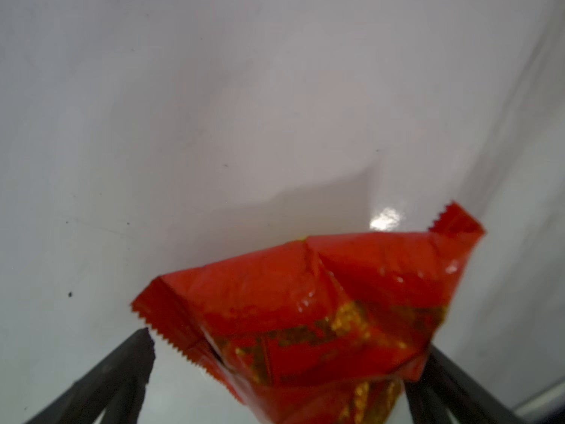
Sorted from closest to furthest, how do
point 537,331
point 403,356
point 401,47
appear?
point 403,356 < point 401,47 < point 537,331

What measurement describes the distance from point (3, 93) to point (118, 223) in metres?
0.065

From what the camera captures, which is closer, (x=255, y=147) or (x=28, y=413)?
(x=255, y=147)

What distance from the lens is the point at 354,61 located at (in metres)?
0.089

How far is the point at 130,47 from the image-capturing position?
0.293ft

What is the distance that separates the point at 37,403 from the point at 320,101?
0.626ft

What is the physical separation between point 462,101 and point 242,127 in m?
0.080

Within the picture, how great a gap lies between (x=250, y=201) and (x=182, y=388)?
0.306ft

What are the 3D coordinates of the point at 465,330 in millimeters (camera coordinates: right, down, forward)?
(77, 47, 111)

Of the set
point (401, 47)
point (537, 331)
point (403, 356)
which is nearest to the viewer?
point (403, 356)

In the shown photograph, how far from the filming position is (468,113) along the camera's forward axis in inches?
3.62

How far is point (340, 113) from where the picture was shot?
9.2cm

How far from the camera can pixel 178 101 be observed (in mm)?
92

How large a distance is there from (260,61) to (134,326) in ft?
0.393

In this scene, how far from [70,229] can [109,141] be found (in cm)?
4.1

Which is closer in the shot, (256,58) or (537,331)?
(256,58)

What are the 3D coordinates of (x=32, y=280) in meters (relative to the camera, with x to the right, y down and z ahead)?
(-0.114, 0.029, 0.112)

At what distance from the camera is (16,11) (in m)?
0.090

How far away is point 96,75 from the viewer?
3.63 inches

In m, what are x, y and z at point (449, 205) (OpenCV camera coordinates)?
(0.064, -0.002, 0.099)

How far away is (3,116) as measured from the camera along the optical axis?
3.82 inches

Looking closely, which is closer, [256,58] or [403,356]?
[403,356]

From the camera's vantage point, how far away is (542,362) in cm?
11.4
